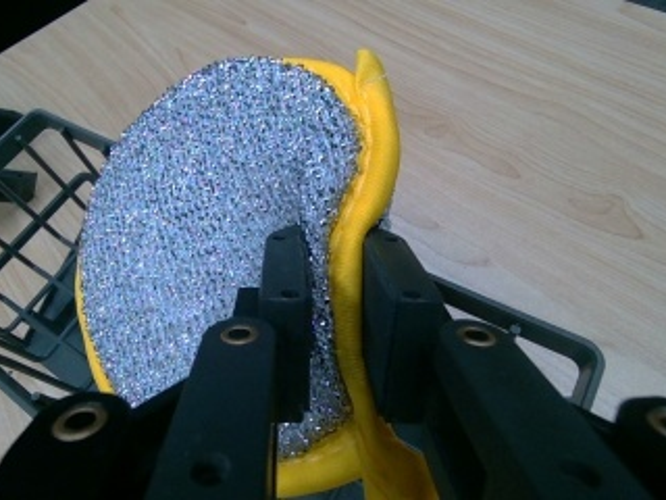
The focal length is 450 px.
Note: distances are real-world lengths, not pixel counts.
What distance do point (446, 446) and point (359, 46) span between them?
33.1cm

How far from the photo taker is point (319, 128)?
108mm

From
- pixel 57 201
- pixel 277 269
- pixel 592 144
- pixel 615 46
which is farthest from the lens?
pixel 615 46

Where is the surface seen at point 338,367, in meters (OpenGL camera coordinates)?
(0.001, -0.025, -0.096)

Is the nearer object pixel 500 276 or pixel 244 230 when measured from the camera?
pixel 244 230

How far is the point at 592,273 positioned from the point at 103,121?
0.341m

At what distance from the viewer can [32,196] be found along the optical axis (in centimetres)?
30.5

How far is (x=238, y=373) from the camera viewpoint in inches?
2.41

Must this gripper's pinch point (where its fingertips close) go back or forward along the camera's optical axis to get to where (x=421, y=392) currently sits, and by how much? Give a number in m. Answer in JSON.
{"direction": "back", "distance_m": 0.032}

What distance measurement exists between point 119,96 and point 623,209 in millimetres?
353

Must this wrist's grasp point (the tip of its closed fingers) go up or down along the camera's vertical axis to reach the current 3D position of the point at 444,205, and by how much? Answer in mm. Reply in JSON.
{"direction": "up", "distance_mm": 32}

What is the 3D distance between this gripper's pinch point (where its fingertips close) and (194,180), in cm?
4.9

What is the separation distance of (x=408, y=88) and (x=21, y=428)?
0.309 m

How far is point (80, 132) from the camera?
17.9 centimetres

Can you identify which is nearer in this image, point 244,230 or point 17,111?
point 244,230

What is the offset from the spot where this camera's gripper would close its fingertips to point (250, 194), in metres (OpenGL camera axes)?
(-0.021, 0.021, -0.004)

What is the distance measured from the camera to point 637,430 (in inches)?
2.29

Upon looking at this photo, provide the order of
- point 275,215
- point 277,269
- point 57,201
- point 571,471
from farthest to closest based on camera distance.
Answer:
point 57,201 → point 275,215 → point 277,269 → point 571,471

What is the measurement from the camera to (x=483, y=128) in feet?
0.953

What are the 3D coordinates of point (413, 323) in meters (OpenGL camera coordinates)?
(0.013, -0.012, -0.076)

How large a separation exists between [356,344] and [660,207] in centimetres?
23.0

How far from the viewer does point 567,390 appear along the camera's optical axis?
207mm

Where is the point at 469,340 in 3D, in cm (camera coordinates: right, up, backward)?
(2.1, -1.4, -7.3)

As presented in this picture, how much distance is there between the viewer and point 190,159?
12.9 cm

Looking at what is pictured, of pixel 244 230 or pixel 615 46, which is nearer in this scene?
pixel 244 230

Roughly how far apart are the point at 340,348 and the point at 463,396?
0.116 feet

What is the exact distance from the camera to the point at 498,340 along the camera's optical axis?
72mm
